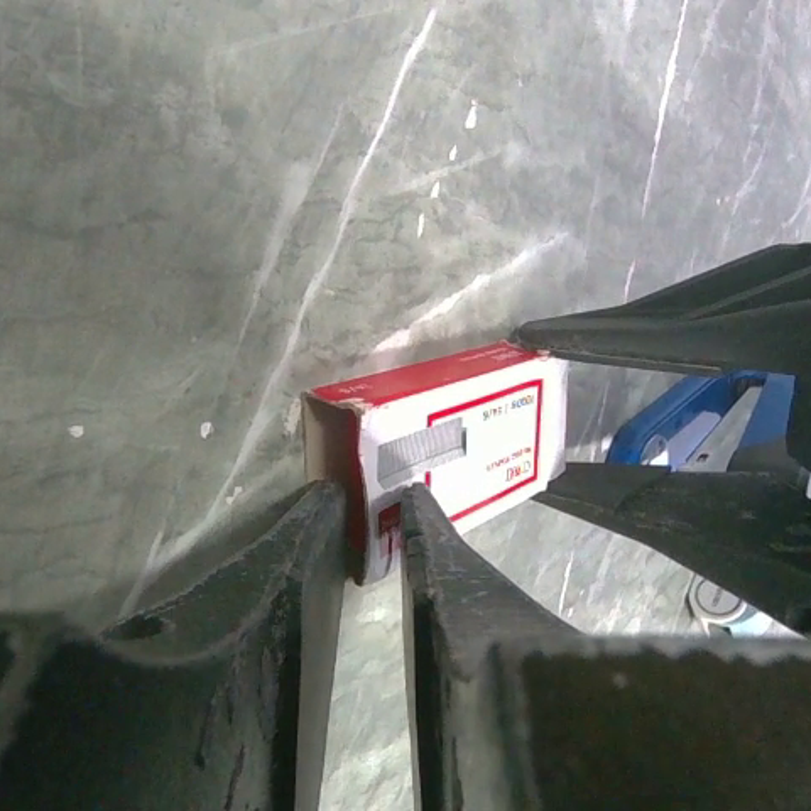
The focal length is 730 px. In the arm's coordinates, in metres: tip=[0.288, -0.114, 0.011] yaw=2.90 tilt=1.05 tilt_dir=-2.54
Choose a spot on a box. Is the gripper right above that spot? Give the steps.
Box: pixel (448, 423)
Going straight down, the gripper lands at: (370, 495)
Error right in the picture ≈ 0.018 m
Error up in the picture ≈ 0.013 m
Picture right, in the arm's axes = (cos(yaw), sin(yaw)) = (cos(2.90), sin(2.90)) = (-0.971, 0.239)
Picture up, in the arm's axes = (-sin(yaw), cos(yaw)) = (-0.239, -0.971)
Move = error right × picture right + error up × picture up = 0.018 × (-0.971, 0.239) + 0.013 × (-0.239, -0.971) = (-0.021, -0.008) m
Goal = tip + move = (0.288, -0.114) + (-0.021, -0.008) = (0.267, -0.122) m
Length of the move = √((-0.021)² + (-0.008)²) = 0.022 m
Lined up (within 0.02 m)? 0.022 ≥ 0.02, so no
